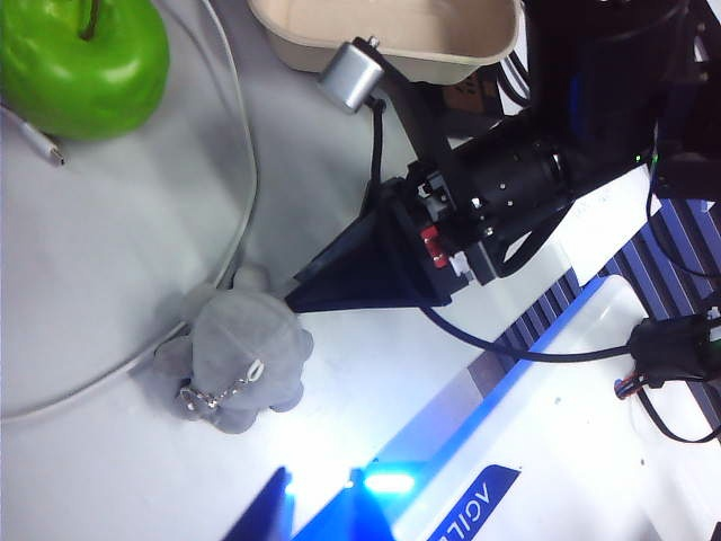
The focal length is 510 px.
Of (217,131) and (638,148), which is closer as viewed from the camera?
(638,148)

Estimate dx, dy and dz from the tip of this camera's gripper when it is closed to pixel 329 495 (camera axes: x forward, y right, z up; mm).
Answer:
(222, -16, -100)

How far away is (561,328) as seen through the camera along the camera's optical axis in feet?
1.56

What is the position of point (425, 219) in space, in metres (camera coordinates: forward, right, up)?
(0.229, 0.025, 0.024)

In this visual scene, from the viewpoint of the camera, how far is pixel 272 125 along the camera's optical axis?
35.0cm

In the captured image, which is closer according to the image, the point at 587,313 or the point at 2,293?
the point at 2,293

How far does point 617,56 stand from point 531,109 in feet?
0.20

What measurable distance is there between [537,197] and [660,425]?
38.5 centimetres

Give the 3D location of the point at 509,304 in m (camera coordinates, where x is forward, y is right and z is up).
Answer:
(0.443, 0.121, -0.029)

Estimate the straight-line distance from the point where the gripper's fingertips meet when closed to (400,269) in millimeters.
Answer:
157

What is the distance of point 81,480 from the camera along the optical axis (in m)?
0.25

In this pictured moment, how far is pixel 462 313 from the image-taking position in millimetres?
410

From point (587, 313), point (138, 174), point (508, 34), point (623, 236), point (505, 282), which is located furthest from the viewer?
point (623, 236)

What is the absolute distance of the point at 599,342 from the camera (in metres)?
0.50

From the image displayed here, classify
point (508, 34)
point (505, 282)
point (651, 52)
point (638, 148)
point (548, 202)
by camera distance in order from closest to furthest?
point (651, 52)
point (638, 148)
point (548, 202)
point (508, 34)
point (505, 282)

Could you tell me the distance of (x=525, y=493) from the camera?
1.319ft

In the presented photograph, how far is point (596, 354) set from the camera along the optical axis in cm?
48.7

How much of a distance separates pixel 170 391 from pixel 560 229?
38.8 centimetres

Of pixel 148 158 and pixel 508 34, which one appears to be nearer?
pixel 148 158

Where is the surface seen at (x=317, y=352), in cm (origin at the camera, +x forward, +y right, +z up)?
(33.2, -3.4, -5.2)

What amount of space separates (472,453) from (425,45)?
321mm

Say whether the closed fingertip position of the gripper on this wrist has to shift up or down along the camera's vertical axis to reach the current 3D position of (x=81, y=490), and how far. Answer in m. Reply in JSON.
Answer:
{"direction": "down", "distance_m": 0.068}

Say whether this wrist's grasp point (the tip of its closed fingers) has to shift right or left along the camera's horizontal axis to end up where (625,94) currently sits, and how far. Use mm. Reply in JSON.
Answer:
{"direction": "right", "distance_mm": 108}

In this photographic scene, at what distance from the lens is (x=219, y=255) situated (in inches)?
12.23

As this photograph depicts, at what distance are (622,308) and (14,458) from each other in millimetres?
520

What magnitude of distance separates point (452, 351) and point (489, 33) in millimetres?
238

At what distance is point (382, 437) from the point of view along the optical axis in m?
0.34
